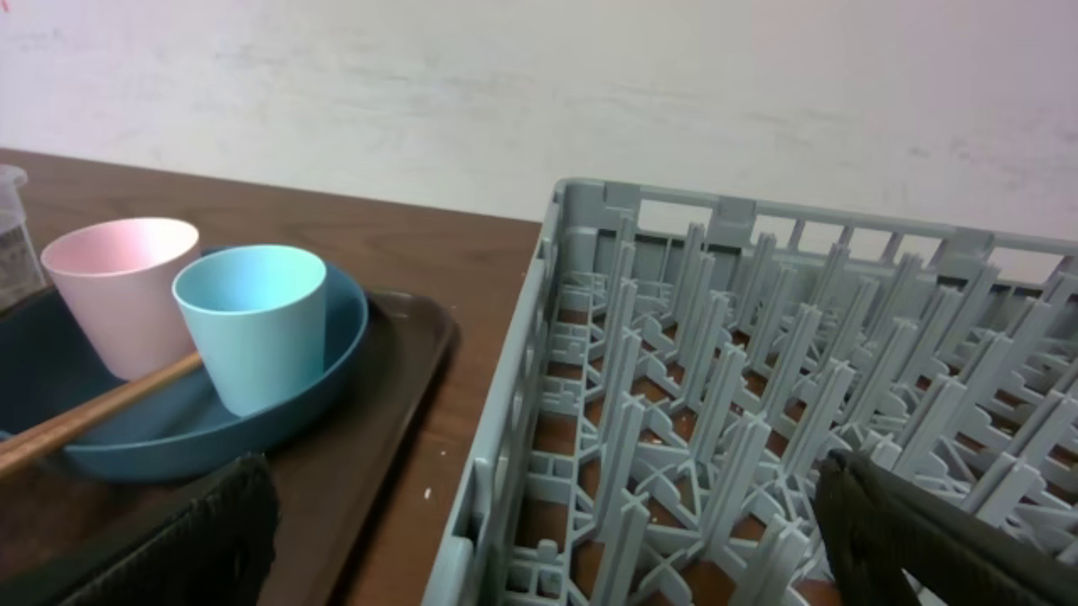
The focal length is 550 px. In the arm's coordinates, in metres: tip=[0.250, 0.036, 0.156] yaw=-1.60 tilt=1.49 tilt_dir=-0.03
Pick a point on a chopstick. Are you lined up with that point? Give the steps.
Chopstick: at (46, 436)
Going straight down, the gripper lands: below the image
Error right in the image ≈ -0.202 m
Error up in the image ≈ 0.105 m
Image right, in the arm's axes = (cos(yaw), sin(yaw)) = (cos(-1.60), sin(-1.60)) = (-0.029, -1.000)
Image up, in the arm's axes = (-sin(yaw), cos(yaw)) = (1.000, -0.029)
Move = error right × image right + error up × image up = -0.202 × (-0.029, -1.000) + 0.105 × (1.000, -0.029) = (0.111, 0.199) m
Target = tip + move = (0.250, 0.036) + (0.111, 0.199) = (0.361, 0.235) m
Length of the move = √(0.111² + 0.199²) = 0.228 m
Lined up (within 0.02 m)? 0.228 ≥ 0.02, so no
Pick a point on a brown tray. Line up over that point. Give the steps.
Brown tray: at (330, 465)
Going straight down, the gripper lands: below the image
Error right in the image ≈ -0.104 m
Error up in the image ≈ 0.152 m
Image right, in the arm's axes = (cos(yaw), sin(yaw)) = (cos(-1.60), sin(-1.60)) = (-0.029, -1.000)
Image up, in the arm's axes = (-sin(yaw), cos(yaw)) = (1.000, -0.029)
Move = error right × image right + error up × image up = -0.104 × (-0.029, -1.000) + 0.152 × (1.000, -0.029) = (0.155, 0.100) m
Target = tip + move = (0.250, 0.036) + (0.155, 0.100) = (0.405, 0.136) m
Length of the move = √(0.155² + 0.100²) = 0.184 m
Lined up before moving (within 0.02 m)? 0.184 ≥ 0.02, so no
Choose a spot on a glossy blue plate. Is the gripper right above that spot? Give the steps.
Glossy blue plate: at (51, 356)
Going straight down, the gripper lands: below the image
Error right in the image ≈ -0.283 m
Error up in the image ≈ 0.198 m
Image right, in the arm's axes = (cos(yaw), sin(yaw)) = (cos(-1.60), sin(-1.60)) = (-0.029, -1.000)
Image up, in the arm's axes = (-sin(yaw), cos(yaw)) = (1.000, -0.029)
Move = error right × image right + error up × image up = -0.283 × (-0.029, -1.000) + 0.198 × (1.000, -0.029) = (0.206, 0.277) m
Target = tip + move = (0.250, 0.036) + (0.206, 0.277) = (0.456, 0.313) m
Length of the move = √(0.206² + 0.277²) = 0.345 m
Lined up (within 0.02 m)? 0.345 ≥ 0.02, so no
